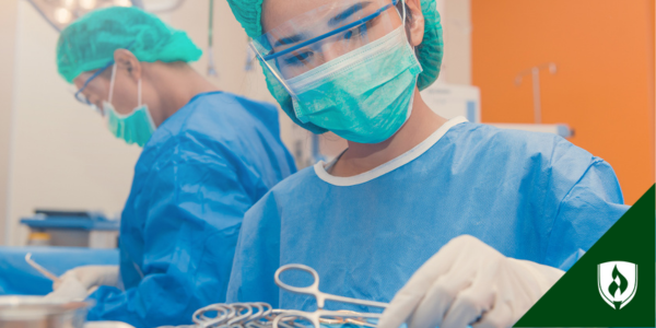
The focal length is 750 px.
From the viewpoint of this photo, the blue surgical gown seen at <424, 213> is thirty-three inches away.
